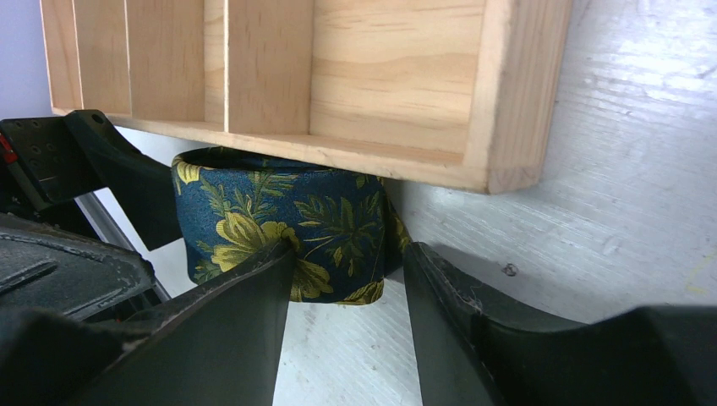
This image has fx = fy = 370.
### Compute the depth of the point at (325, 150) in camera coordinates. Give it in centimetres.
11.7 cm

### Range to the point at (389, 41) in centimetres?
15.0 cm

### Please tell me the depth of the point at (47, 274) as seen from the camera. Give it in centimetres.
13.9 cm

